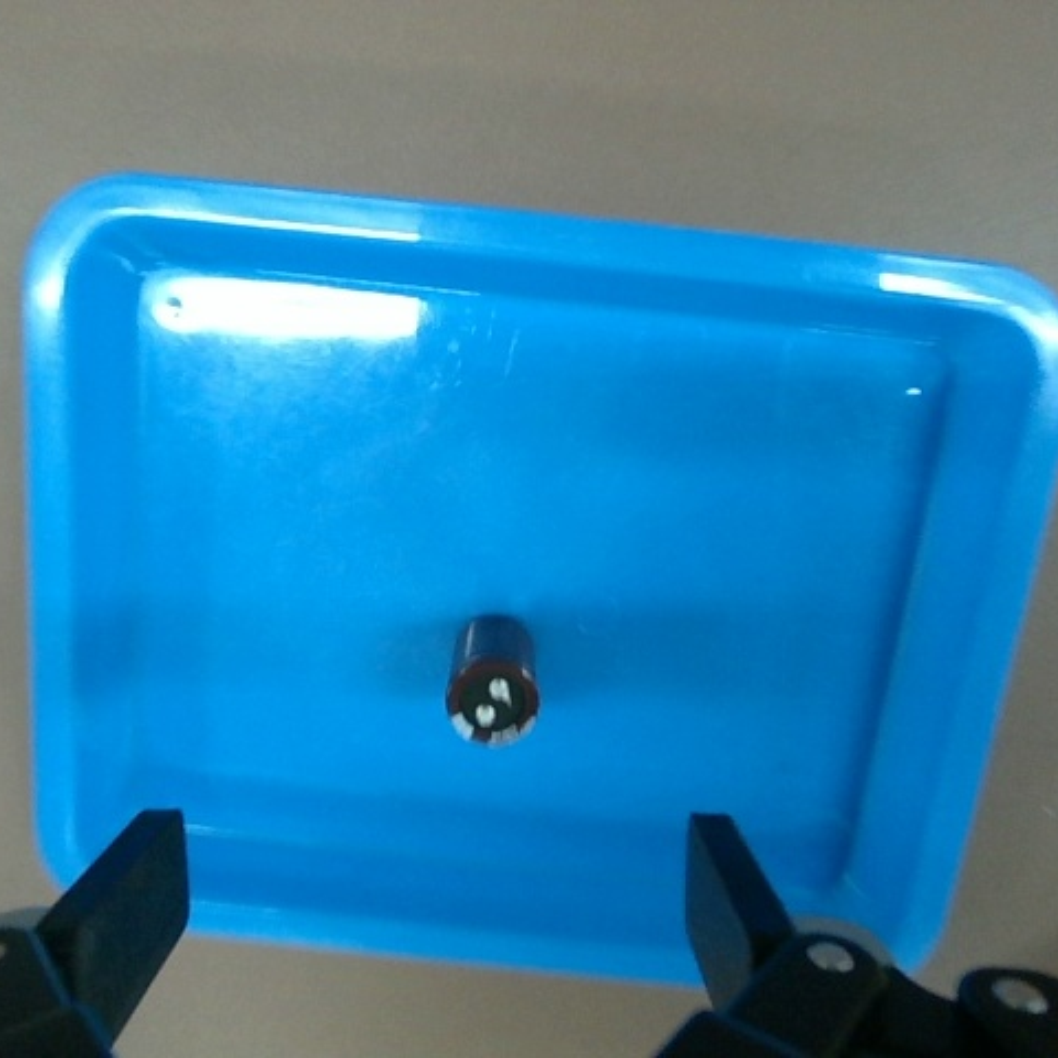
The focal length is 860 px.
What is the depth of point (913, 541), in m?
0.308
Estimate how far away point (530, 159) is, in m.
0.280
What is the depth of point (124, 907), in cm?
12.6
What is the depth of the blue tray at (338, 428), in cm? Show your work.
Real size ≈ 33.1 cm
Edges: (31, 536), (1013, 642)
Size in pixels = √((1013 − 31)² + (642 − 536)²) = 988 px
Distance = focal length × real size ÷ size in pixels = 860 × 33.1 ÷ 988 = 28.8 cm
